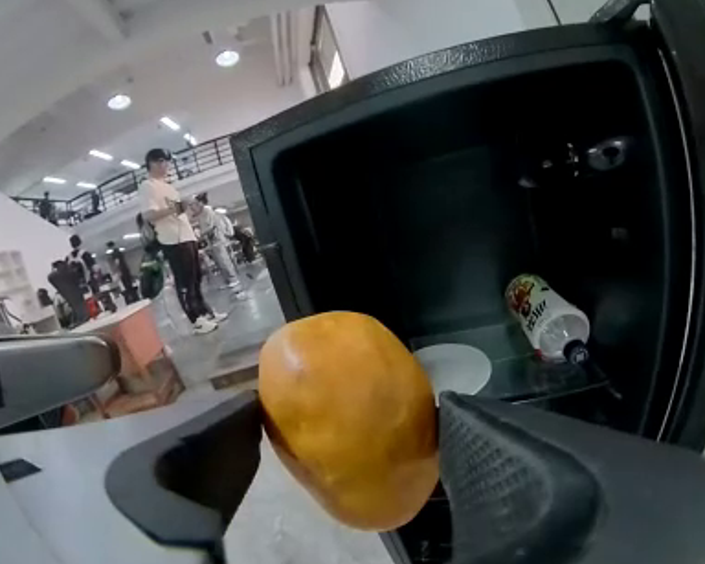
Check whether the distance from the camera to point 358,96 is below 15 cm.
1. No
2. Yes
1.
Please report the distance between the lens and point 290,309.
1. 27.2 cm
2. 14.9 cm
1.
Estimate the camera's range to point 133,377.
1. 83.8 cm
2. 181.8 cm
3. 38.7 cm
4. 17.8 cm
2.
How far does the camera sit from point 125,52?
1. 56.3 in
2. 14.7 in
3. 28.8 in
1.
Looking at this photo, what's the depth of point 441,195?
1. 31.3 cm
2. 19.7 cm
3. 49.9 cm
3.
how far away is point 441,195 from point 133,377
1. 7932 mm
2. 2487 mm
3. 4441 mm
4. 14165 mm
2.
